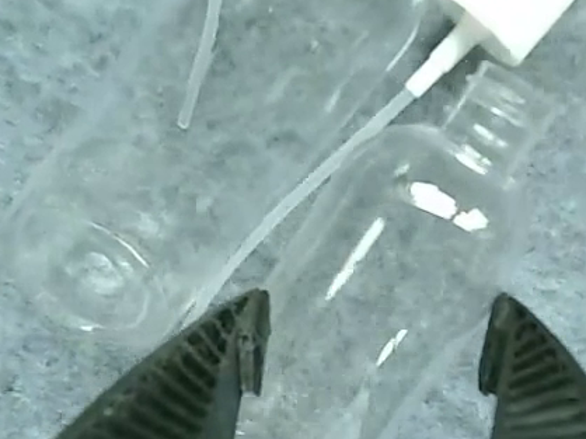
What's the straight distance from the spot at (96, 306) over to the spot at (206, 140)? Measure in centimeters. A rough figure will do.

5 centimeters

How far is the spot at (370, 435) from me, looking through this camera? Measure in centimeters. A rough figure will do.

16 centimeters

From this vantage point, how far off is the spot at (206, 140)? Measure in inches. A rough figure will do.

6 inches

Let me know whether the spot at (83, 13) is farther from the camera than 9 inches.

no

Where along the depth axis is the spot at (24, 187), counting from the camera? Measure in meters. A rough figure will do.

0.16 meters

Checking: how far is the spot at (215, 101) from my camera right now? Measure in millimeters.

145 millimeters

